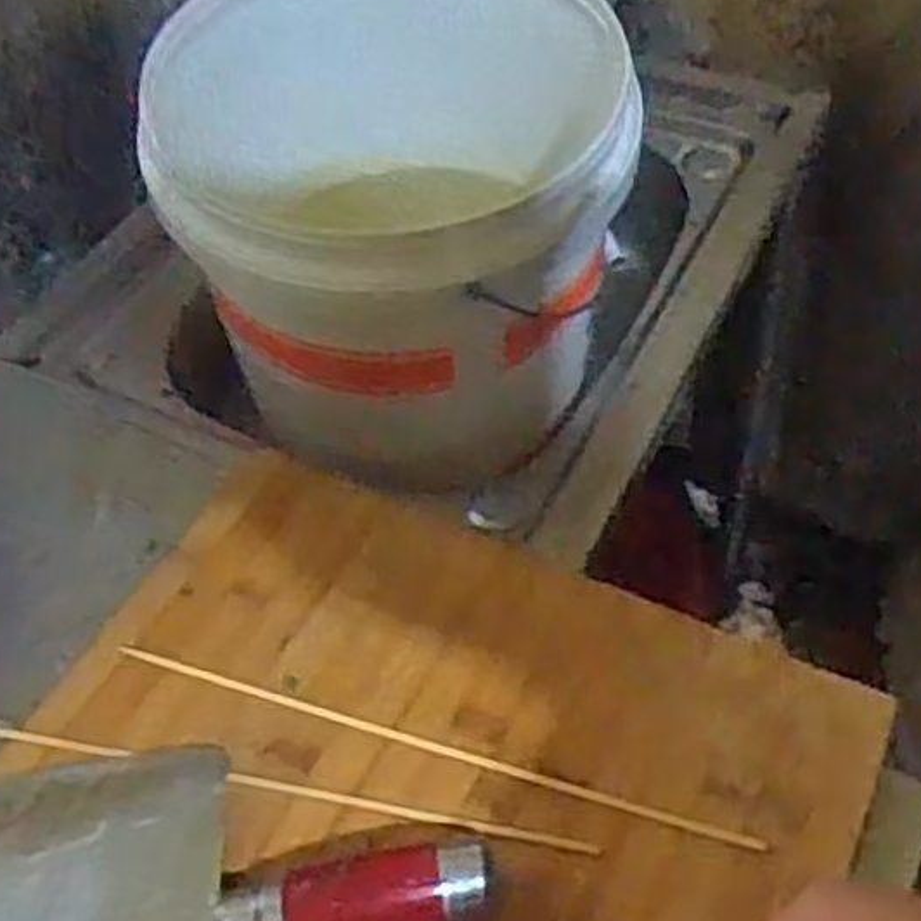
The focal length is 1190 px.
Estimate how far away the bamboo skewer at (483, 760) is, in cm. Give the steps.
Edge pixels: (124, 654), (768, 850)
Real size ≈ 30.0 cm
Size in pixels = sqrt((768 - 124)^2 + (850 - 654)^2) = 673 px
Distance = focal length * real size / size in pixels = 1190 * 30.0 / 673 = 53.0 cm
